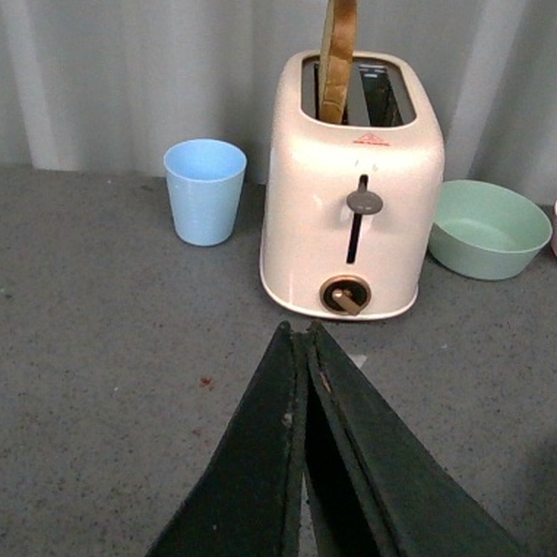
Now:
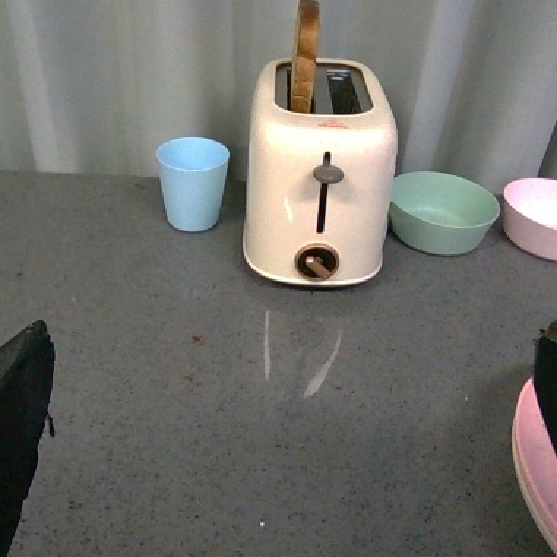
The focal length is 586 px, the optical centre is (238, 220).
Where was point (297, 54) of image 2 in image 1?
[329, 52]
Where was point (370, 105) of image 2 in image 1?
[413, 115]
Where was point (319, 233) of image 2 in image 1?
[349, 263]
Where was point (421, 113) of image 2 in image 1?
[463, 114]
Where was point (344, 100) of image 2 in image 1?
[379, 99]
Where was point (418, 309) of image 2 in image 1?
[458, 347]
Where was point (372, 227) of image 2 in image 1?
[409, 258]
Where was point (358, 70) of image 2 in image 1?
[397, 68]
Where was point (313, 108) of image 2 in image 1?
[345, 115]
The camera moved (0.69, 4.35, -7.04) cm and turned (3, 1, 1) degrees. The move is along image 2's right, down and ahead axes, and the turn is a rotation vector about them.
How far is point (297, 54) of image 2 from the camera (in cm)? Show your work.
In image 1: (329, 52)
Lens distortion: small
Without the rotation = (329, 52) rotated by (-3, -1, -1) degrees = (315, 84)
Shift in y = 84 - 54 = 30 px
Pixels from centre = 84 - 220 = -136 px
Depth = (focal length * move down - pixels from centre * move ahead) / shift = (586 * 4.35 - (-136) * (-7.04)) / 30 = (2549.1 - 957.44) / 30 = 1591.66 / 30 = 53.1 cm
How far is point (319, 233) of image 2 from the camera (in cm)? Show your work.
In image 1: (349, 263)
Lens distortion: small
Without the rotation = (349, 263) rotated by (-3, -1, -1) degrees = (340, 292)
Shift in y = 292 - 233 = 59 px
Pixels from centre = 292 - 220 = 72 px
Depth = (focal length * move down - pixels from centre * move ahead) / shift = (586 * 4.35 - 72 * (-7.04)) / 59 = (2549.1 - (-506.88)) / 59 = 3055.98 / 59 = 51.8 cm
